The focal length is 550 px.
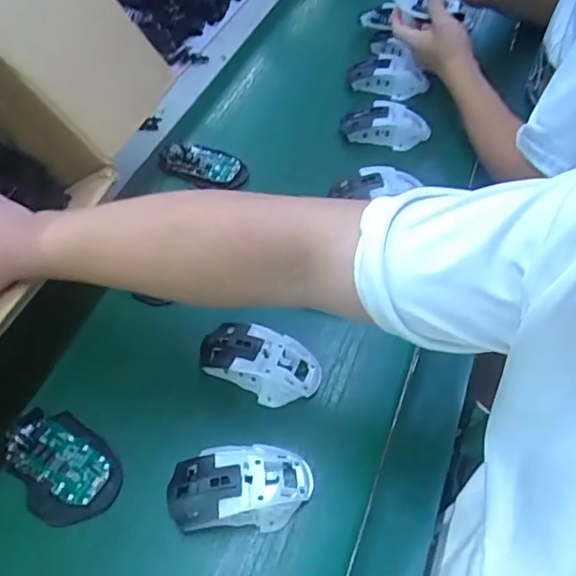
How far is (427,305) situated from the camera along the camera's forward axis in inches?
13.30

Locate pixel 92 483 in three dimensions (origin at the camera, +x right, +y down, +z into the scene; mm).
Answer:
(-165, 165, 467)

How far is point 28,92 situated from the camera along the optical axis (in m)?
0.50

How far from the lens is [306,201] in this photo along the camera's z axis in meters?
0.39

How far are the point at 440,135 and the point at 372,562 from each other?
1.688 feet

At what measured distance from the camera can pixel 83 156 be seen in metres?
0.53

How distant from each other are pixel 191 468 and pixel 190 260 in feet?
0.60

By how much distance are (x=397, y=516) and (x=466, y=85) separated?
54.5 cm

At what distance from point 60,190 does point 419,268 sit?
1.375 ft

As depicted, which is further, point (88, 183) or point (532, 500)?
point (88, 183)

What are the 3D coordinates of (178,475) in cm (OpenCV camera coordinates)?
(-9.1, 15.5, 45.8)

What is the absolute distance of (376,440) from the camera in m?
0.52

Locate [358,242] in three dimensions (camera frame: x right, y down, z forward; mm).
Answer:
(44, -29, 349)

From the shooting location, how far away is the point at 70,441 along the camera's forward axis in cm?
49.2

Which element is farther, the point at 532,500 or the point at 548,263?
the point at 532,500

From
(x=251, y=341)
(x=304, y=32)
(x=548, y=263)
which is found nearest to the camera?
(x=548, y=263)

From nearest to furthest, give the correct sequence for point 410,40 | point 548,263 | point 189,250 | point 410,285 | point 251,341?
point 548,263 < point 410,285 < point 189,250 < point 251,341 < point 410,40

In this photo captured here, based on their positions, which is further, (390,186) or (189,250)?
(390,186)

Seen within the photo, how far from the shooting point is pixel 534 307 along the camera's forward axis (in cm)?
29.8

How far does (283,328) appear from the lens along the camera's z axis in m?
0.54

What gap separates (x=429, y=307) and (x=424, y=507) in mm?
212

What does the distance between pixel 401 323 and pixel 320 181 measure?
465mm

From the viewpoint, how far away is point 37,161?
1.864 feet
